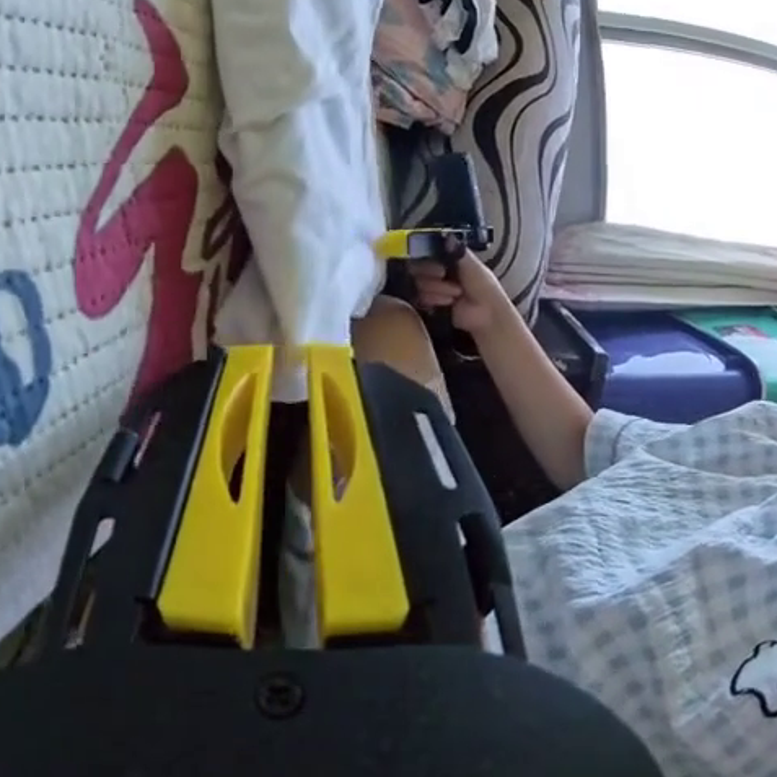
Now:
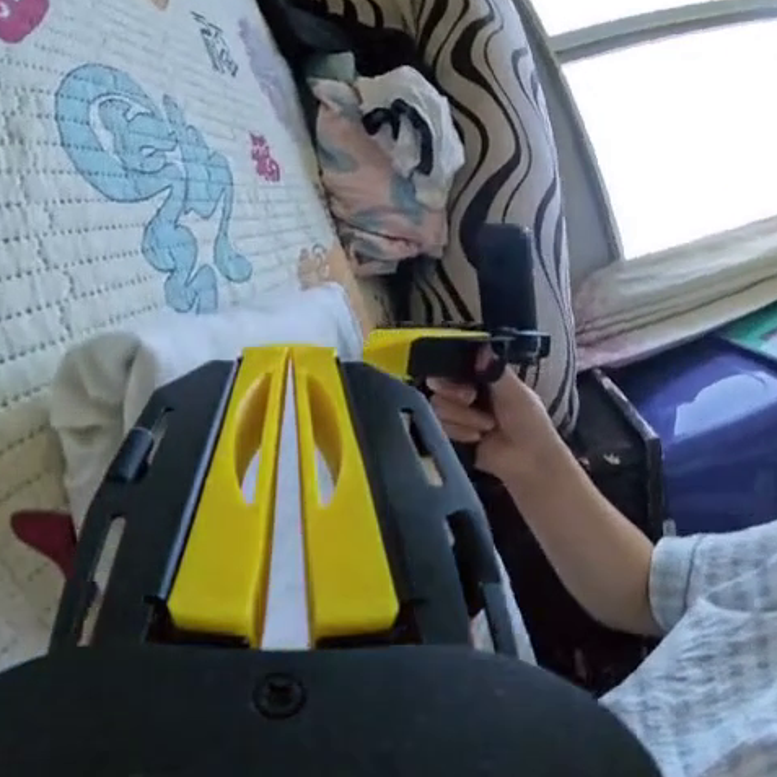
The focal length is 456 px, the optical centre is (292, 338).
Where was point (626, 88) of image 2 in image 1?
[658, 82]
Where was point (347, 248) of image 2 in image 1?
[375, 91]
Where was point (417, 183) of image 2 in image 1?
[450, 58]
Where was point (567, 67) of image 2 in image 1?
[607, 44]
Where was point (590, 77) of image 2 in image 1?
[626, 60]
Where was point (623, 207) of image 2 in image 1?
[618, 183]
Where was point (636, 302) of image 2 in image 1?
[607, 260]
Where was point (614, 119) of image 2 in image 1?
[635, 104]
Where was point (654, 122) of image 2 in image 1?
[670, 120]
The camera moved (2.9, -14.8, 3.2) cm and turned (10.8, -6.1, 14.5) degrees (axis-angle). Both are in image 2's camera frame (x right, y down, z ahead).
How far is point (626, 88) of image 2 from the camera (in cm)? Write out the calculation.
In image 1: (658, 82)
Lens distortion: too large to triangulate
Estimated depth: about 115.6 cm
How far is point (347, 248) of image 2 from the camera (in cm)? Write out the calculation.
In image 1: (375, 91)
Lens distortion: too large to triangulate
Estimated depth: about 60.5 cm
